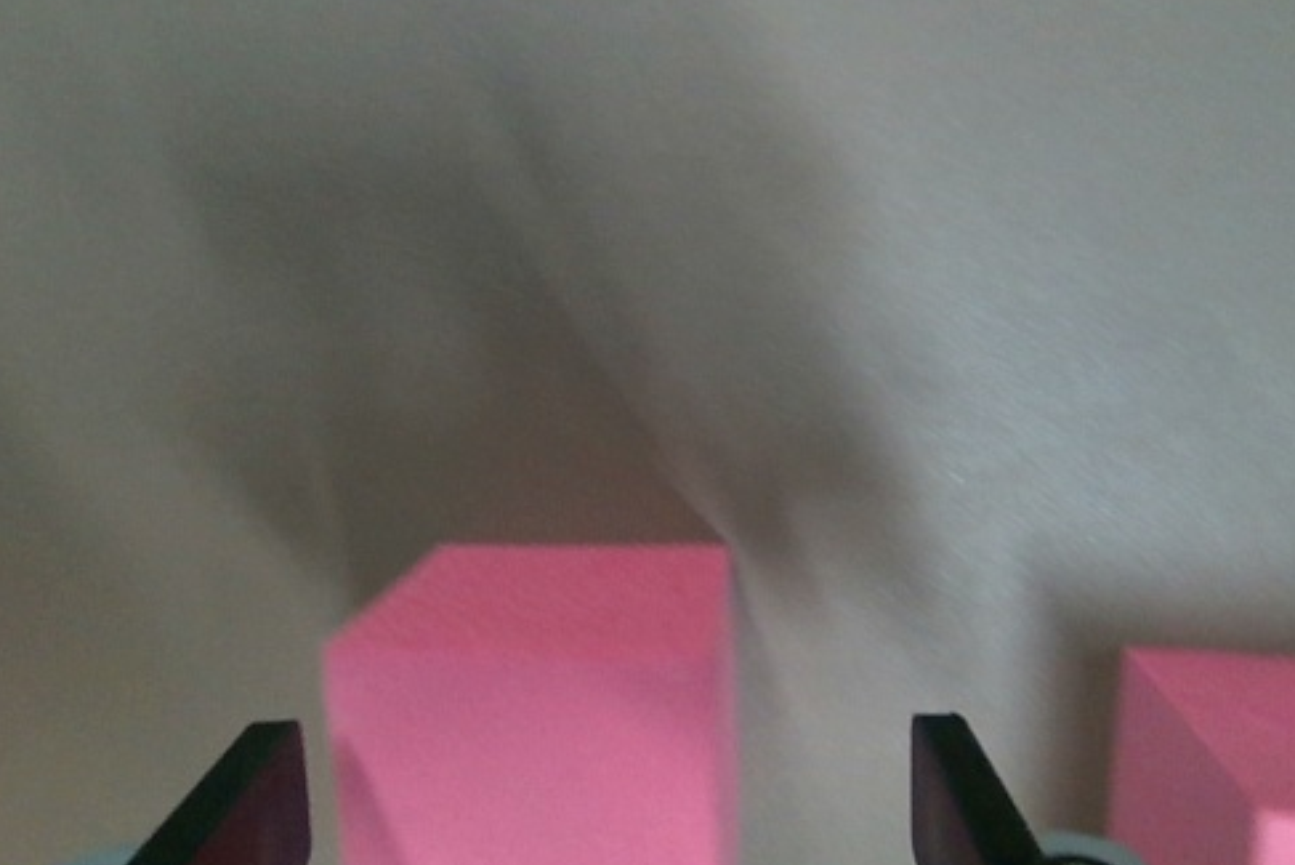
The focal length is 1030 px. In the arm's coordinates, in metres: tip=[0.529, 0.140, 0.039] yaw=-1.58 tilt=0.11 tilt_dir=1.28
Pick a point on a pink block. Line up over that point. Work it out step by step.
Pink block: pixel (527, 703)
Where the gripper would land: (610, 730)
Error right in the image ≈ -0.009 m
Error up in the image ≈ 0.011 m
Image right, in the arm's axes = (cos(yaw), sin(yaw)) = (cos(-1.58), sin(-1.58)) = (-0.009, -1.000)
Image up, in the arm's axes = (-sin(yaw), cos(yaw)) = (1.000, -0.009)
Move = error right × image right + error up × image up = -0.009 × (-0.009, -1.000) + 0.011 × (1.000, -0.009) = (0.011, 0.009) m
Goal = tip + move = (0.529, 0.140) + (0.011, 0.009) = (0.540, 0.149) m
Distance to move = √(0.011² + 0.009²) = 0.014 m
Lined up before the move (within 0.02 m)? 0.014 < 0.02, so yes
